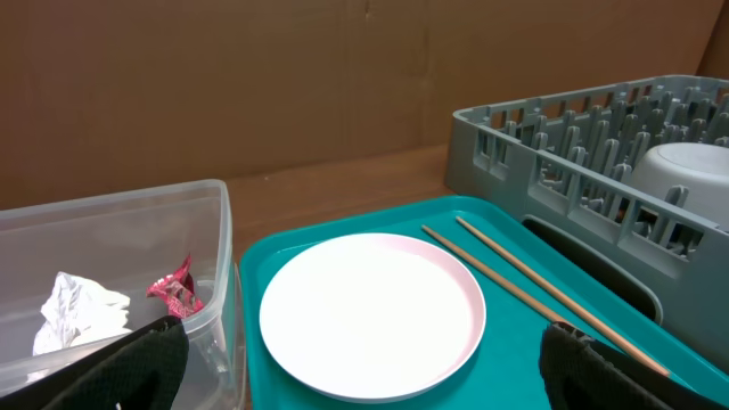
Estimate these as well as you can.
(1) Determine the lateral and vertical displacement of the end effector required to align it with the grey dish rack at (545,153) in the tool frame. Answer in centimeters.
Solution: 18.2 cm to the right / 4.4 cm down
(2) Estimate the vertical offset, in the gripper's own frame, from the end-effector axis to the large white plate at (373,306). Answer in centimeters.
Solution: 15.0 cm down
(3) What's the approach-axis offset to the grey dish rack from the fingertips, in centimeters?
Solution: roughly 28.9 cm
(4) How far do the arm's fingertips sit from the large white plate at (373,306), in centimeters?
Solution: roughly 23.6 cm
